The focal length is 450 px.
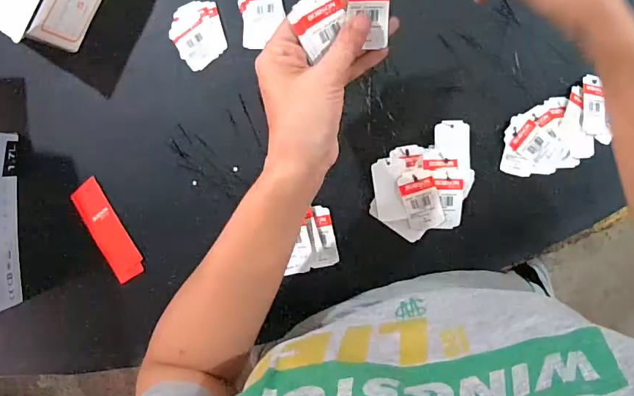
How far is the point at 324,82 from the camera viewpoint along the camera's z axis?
0.29 meters

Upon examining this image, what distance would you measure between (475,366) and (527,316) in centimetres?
4.6

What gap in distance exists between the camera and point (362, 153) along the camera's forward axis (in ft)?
1.33

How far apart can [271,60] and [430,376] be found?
0.23 metres

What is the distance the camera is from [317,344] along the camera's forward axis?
27.1cm

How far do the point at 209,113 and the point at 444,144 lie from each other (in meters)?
0.22

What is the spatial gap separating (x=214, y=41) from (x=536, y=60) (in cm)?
31.3

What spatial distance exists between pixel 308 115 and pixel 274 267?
11.7 cm

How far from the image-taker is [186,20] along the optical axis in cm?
41.0

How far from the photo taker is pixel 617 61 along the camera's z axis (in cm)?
21.8

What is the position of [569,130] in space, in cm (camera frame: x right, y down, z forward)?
(23.8, -6.0, 37.3)

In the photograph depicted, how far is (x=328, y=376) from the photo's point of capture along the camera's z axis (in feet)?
0.79

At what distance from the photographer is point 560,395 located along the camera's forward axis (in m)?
0.19

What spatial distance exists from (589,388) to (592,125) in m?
0.28

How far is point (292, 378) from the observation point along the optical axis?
0.813ft

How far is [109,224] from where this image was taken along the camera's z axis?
0.43 m

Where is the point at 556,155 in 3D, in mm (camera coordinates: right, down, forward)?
(227, -36, 383)

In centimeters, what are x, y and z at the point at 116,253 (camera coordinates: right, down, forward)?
(-20.9, 6.1, 43.5)
